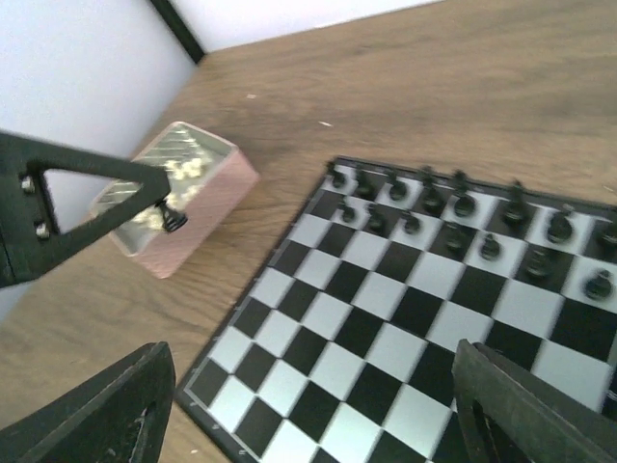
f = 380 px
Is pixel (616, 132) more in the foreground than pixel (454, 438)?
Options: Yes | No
No
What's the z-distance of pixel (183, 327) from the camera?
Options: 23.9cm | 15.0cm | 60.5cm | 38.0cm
38.0cm
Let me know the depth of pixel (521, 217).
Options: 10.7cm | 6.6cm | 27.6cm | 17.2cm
27.6cm
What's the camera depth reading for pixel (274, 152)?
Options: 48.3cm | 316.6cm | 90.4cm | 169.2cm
48.3cm
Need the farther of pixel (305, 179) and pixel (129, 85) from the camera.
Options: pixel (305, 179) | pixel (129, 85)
pixel (129, 85)
